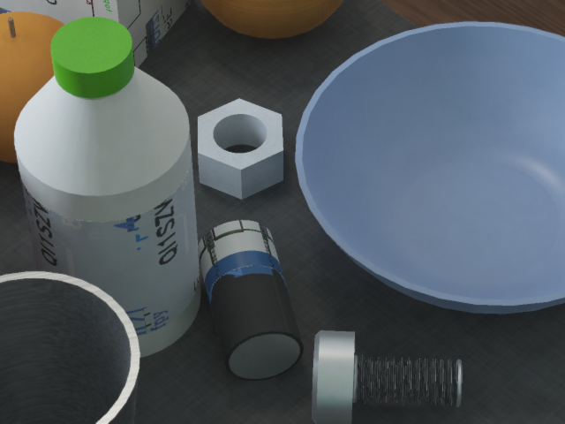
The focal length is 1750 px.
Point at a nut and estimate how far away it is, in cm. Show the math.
Location: (240, 131)
Edge pixels: (240, 99), (240, 198)
Span in pixels = 198 − 99 = 99 px
Physical span ≈ 4.8 cm
Distance = focal length × physical span / span in pixels = 1750 × 4.8 / 99 = 84.8 cm
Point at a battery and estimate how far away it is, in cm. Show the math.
Location: (249, 300)
Edge pixels: (230, 221), (269, 378)
Span in pixels = √((269 − 230)² + (378 − 221)²) = 162 px
Physical span ≈ 6.9 cm
Distance = focal length × physical span / span in pixels = 1750 × 6.9 / 162 = 74.5 cm
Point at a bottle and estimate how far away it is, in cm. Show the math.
Location: (112, 181)
Edge pixels: (23, 194), (192, 181)
Span in pixels = √((192 − 23)² + (194 − 181)²) = 169 px
Physical span ≈ 6.6 cm
Distance = focal length × physical span / span in pixels = 1750 × 6.6 / 169 = 68.3 cm
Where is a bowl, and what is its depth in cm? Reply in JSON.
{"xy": [446, 164], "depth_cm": 80.3}
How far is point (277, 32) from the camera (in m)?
0.83
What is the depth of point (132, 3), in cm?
82.0
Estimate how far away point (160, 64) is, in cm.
85.3
